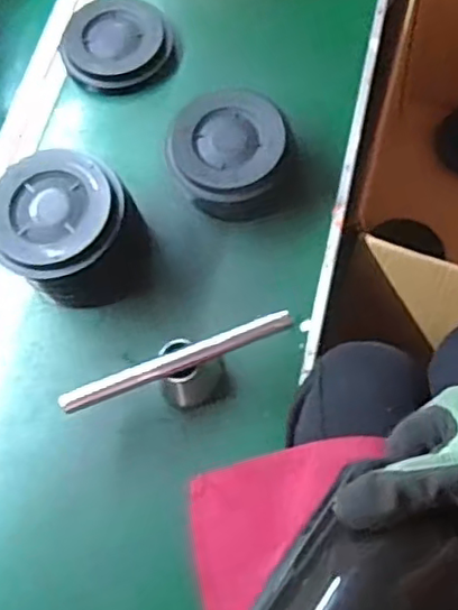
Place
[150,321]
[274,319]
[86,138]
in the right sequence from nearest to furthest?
[274,319] → [150,321] → [86,138]

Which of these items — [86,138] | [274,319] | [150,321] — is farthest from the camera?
[86,138]

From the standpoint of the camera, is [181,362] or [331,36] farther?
[331,36]

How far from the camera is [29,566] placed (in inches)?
24.61

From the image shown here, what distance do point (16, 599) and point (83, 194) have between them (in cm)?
34.3

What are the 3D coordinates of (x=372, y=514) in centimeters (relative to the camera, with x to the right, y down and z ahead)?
(7.3, 10.5, 36.0)

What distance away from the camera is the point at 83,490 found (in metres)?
0.634

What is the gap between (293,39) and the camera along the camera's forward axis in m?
0.787

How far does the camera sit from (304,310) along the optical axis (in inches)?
26.39

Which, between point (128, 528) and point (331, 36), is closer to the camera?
point (128, 528)

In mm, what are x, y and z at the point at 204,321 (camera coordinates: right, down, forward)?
(-23, 15, 684)

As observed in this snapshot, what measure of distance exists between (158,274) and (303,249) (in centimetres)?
14.5

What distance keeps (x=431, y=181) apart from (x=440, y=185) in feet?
0.055

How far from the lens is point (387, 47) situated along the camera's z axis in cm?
77.4

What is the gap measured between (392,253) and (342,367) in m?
0.193

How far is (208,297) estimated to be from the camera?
0.693m

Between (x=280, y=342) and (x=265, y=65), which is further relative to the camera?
(x=265, y=65)

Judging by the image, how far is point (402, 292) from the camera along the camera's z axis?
73.3cm

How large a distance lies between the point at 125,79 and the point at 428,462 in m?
0.581

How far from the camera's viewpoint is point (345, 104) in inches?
29.02

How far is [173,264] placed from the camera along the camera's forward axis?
70.7 centimetres

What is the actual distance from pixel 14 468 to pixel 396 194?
76.3 centimetres

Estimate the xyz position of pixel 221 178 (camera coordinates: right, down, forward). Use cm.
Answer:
(-0.7, -12.0, 66.1)
